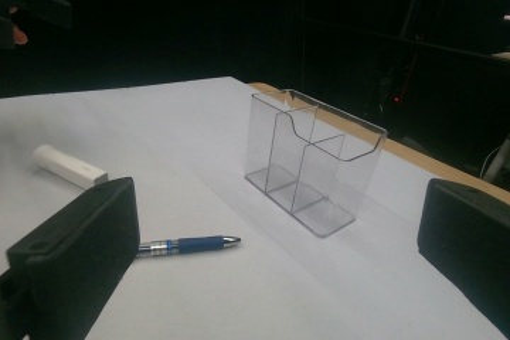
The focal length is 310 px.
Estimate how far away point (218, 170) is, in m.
0.380
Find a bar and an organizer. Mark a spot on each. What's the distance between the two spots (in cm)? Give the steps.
Bar: pixel (70, 166), depth ~ 31.6 cm
Organizer: pixel (312, 163), depth ~ 26.9 cm
Gap across the image ~ 23.9 cm
Depth gap = 31.6 - 26.9 = 4.7 cm
Distance = sqrt(gap across the image**2 + depth gap**2) = sqrt(23.9**2 + 4.7**2) = 24.4 cm
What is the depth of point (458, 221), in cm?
7.6
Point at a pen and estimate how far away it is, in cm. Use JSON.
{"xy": [187, 245], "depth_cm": 25.4}
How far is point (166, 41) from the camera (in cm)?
103.8
